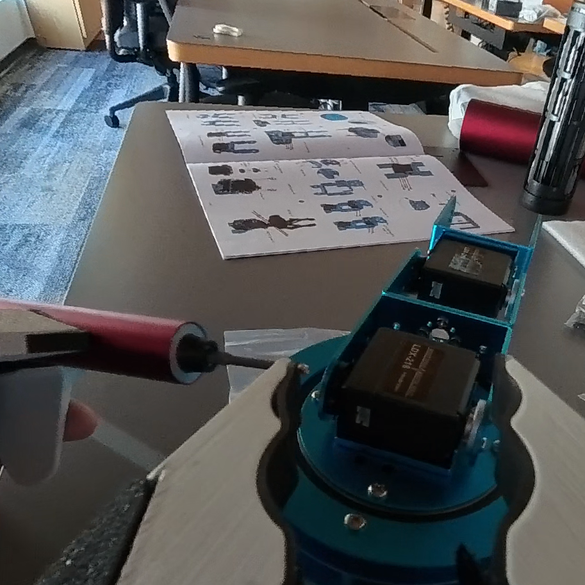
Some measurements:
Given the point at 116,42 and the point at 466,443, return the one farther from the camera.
point at 116,42
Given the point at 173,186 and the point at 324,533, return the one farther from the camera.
point at 173,186
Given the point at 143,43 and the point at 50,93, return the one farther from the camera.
point at 50,93
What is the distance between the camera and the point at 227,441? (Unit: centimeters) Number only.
10.1
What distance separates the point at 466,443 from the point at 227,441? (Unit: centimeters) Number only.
8.9
